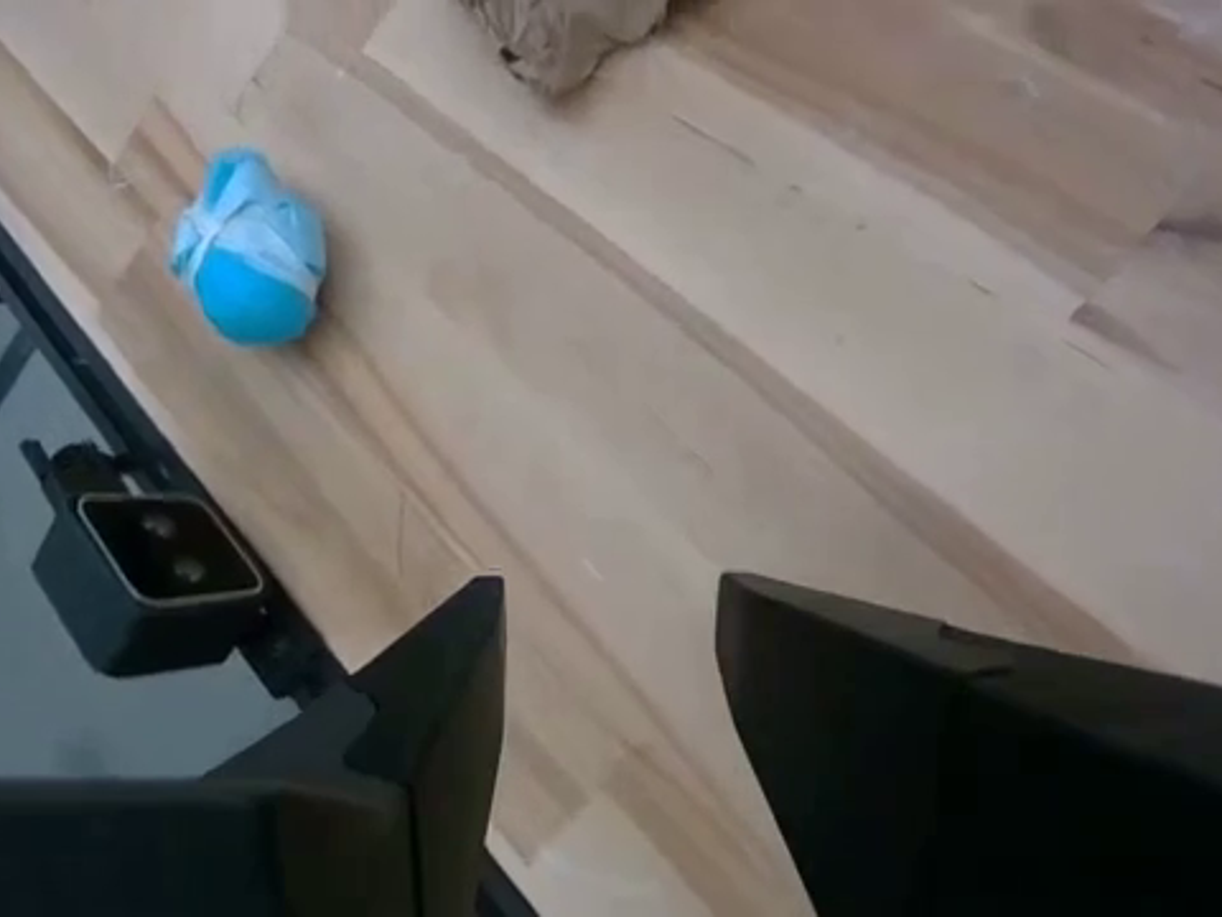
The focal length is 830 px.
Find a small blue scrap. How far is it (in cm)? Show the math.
Position in the image: (250, 240)
Opposite edges: (198, 199), (312, 319)
Apparent span = √((312 − 198)² + (319 − 199)²) = 166 px
Physical span ≈ 4.7 cm
Distance = focal length × physical span ÷ apparent span = 830 × 4.7 ÷ 166 = 23.5 cm
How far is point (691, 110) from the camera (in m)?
0.21
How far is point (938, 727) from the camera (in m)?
0.06
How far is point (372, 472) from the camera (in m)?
0.24
